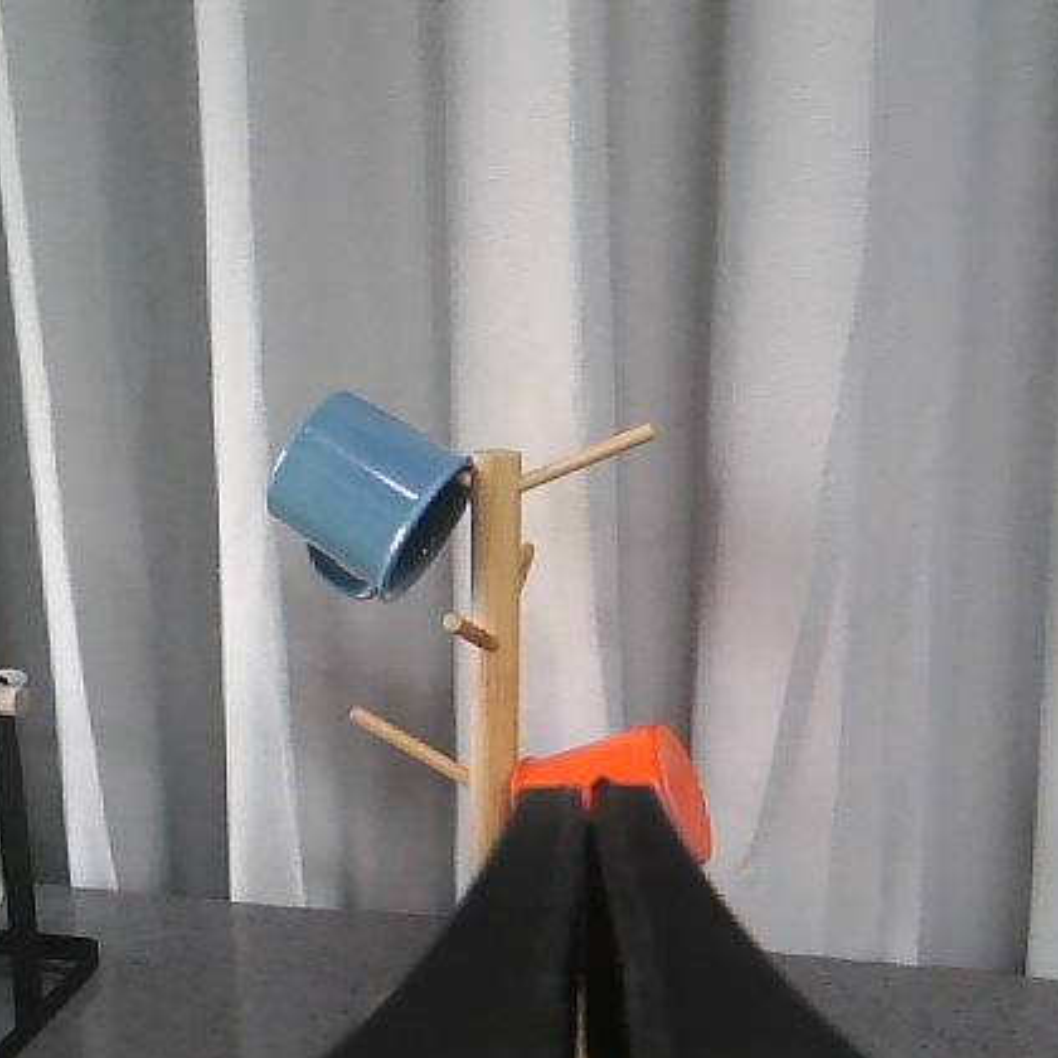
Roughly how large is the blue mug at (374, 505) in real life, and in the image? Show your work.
Actual size ≈ 8.1 cm
Edge pixels: (283, 448), (439, 546)
Apparent size = √((439 − 283)² + (546 − 448)²) = 184 px
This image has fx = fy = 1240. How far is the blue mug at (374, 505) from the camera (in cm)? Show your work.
Depth = focal length × actual size ÷ apparent size = 1240 × 8.1 ÷ 184 = 54.6 cm
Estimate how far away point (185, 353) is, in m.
0.699
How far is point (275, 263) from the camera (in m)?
0.649
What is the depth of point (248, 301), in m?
0.645
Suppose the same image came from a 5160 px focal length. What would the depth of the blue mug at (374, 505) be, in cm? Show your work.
Depth = focal length × actual size ÷ apparent size = 5160 × 8.1 ÷ 184 = 227.2 cm
